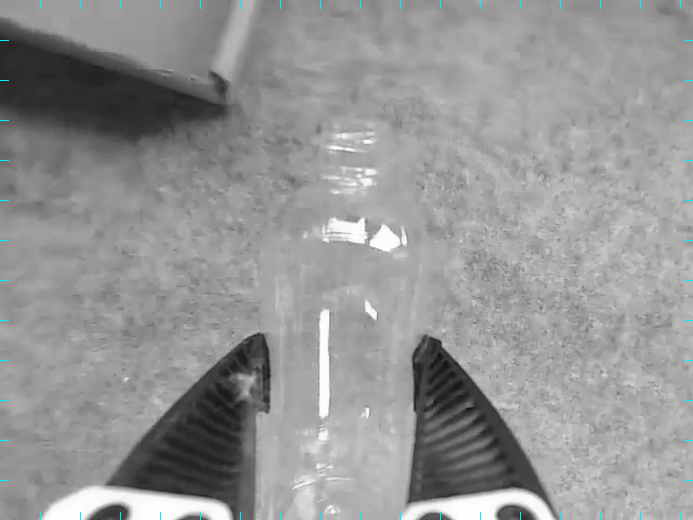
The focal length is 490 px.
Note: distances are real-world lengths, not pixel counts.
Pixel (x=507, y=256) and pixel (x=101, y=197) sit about 172 mm from each other.
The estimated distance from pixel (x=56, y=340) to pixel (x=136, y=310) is 32 mm.
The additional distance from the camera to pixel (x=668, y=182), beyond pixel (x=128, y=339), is 36 mm.
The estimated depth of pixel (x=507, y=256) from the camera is 220 mm.
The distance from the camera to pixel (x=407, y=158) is 210 mm.
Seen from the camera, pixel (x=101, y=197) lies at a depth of 191 mm.
